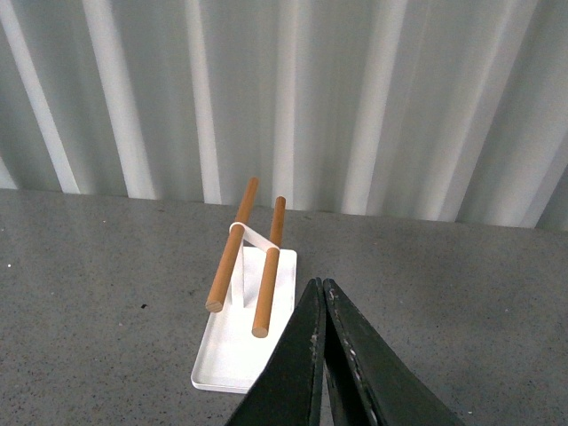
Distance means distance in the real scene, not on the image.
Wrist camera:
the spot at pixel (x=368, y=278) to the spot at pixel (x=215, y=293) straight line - 30.6 centimeters
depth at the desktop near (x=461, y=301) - 50.2 centimeters
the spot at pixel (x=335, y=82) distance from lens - 58.3 centimeters
